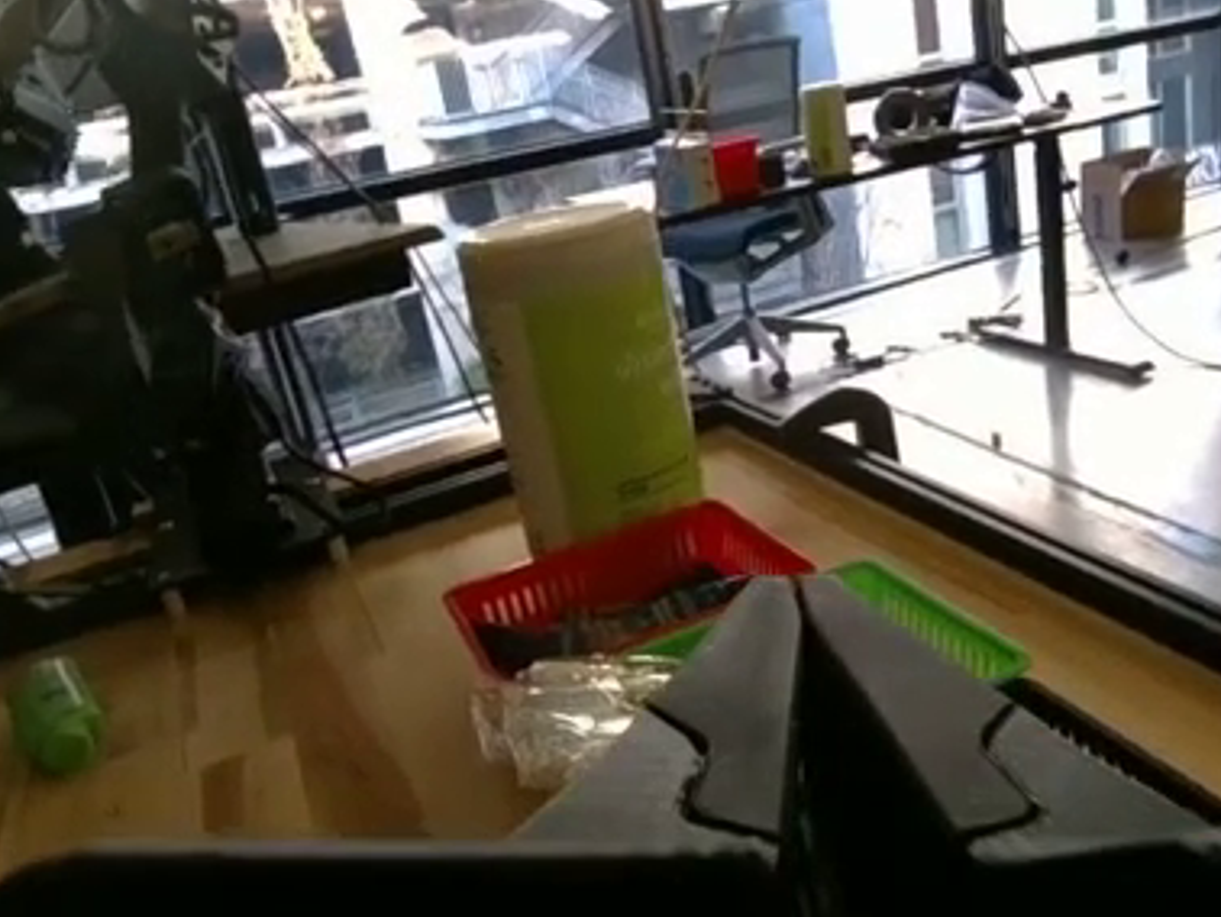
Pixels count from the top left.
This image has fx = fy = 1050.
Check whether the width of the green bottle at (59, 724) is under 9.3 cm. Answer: Yep.
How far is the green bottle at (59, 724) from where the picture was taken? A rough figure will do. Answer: The green bottle at (59, 724) appears at a camera distance of 20 in.
